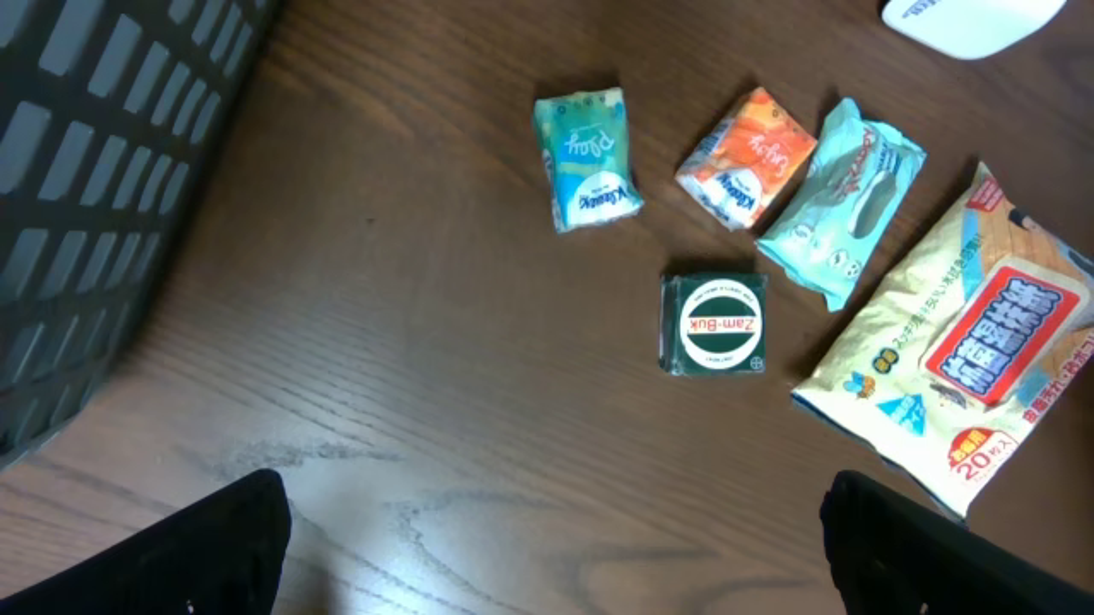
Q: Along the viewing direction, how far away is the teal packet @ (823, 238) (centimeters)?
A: 34 cm
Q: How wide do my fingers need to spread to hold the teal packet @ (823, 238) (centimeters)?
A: 6 cm
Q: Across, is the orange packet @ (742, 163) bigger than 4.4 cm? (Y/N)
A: Y
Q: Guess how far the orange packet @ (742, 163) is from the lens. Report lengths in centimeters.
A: 33 cm
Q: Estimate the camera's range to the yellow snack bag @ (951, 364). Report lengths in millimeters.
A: 345 mm
